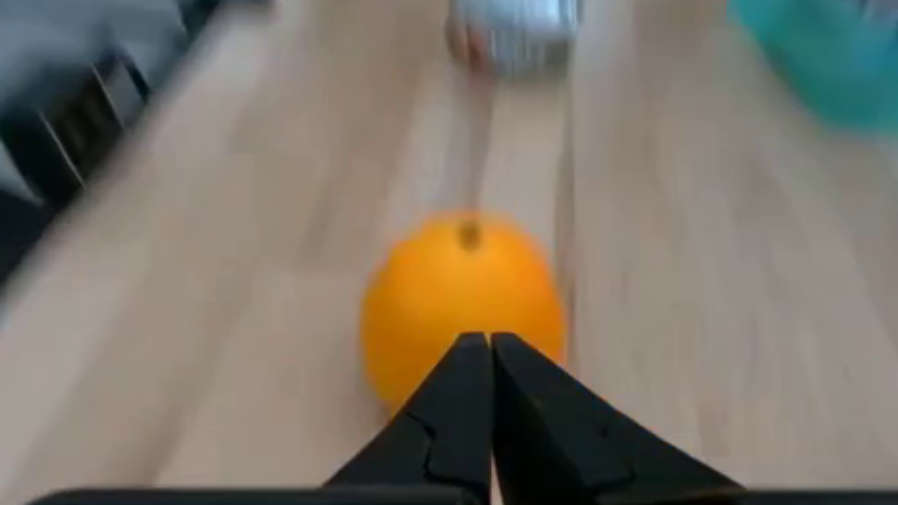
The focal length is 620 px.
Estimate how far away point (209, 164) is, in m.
0.314
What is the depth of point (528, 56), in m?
0.378
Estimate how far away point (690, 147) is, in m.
0.356
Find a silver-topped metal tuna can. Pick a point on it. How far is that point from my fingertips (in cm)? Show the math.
Where the fingertips would meet: at (484, 359), depth ≈ 10.9 cm
Silver-topped metal tuna can: at (513, 14), depth ≈ 37.4 cm
Ahead = object depth − fingertip depth = 37.4 − 10.9 = 26.5 cm
Right of the fingertips ≈ 4.3 cm
Down from the fingertips ≈ -16.3 cm
Distance = √(ahead² + right² + down²) = √(26.5² + 4.3² + (-16.3)²) = 31.4 cm
